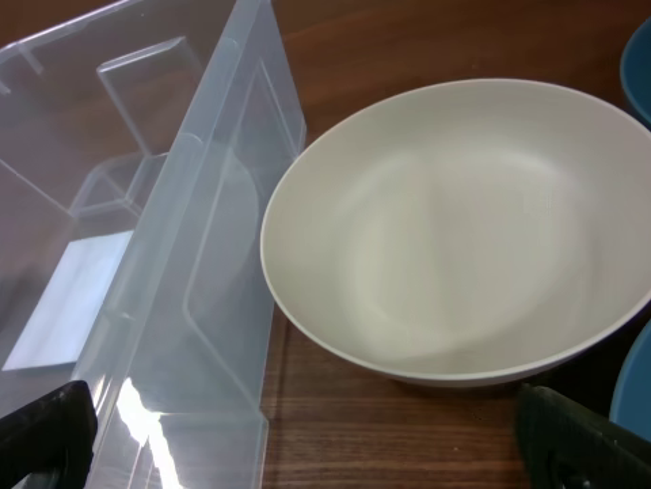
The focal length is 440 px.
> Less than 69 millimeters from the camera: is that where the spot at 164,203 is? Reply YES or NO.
NO
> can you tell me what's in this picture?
an empty cream bowl sits on a dark wooden surface next to a clear plastic bin, with bits of blue objects at the right edge and black gripper fingers at the bottom.
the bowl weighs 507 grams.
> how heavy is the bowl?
the bowl weighs 507 grams.
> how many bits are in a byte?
eight bits
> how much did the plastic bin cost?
can't tell from the photo
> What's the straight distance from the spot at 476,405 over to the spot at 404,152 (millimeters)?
~177 millimeters
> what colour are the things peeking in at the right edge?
blue
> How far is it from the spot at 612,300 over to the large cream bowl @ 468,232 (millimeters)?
~87 millimeters
